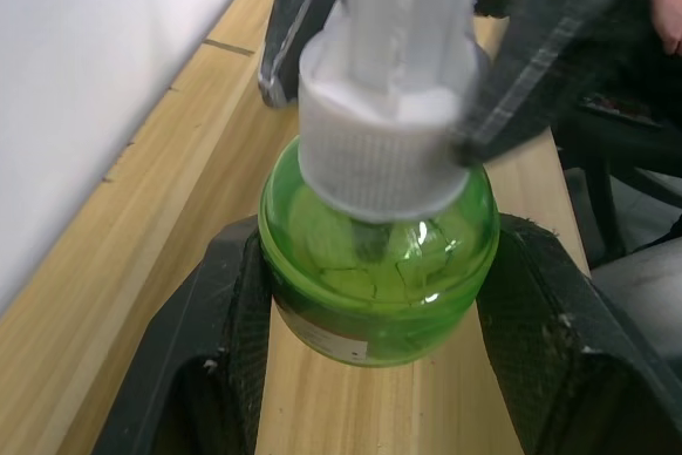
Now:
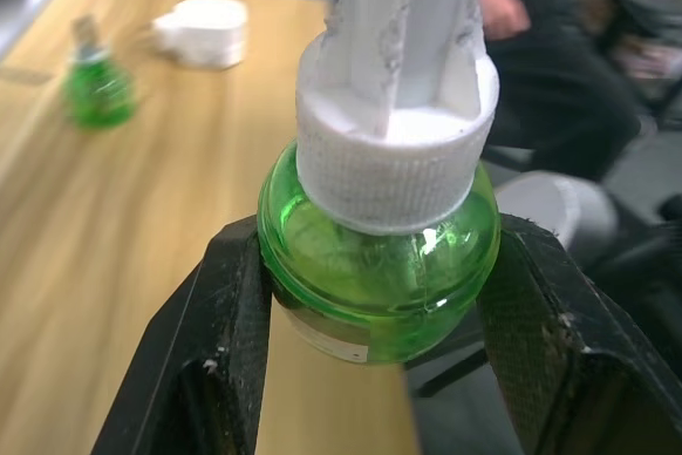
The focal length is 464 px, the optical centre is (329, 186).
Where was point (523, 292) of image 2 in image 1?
on the gripper
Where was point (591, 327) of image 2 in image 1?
on the gripper
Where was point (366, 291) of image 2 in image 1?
moved
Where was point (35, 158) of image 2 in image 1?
[243, 128]
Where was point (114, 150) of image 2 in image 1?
hidden
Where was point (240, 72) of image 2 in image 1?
hidden
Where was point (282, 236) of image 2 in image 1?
moved
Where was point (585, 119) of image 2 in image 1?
out of view
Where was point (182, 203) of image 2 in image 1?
hidden
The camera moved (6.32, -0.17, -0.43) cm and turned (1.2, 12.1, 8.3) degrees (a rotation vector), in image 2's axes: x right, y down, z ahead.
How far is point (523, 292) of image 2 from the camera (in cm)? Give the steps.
In image 1: it moves with the camera, so can't triangulate
Depth ≈ 7.0 cm
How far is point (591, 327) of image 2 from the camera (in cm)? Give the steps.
In image 1: it moves with the camera, so can't triangulate
Depth ≈ 6.0 cm
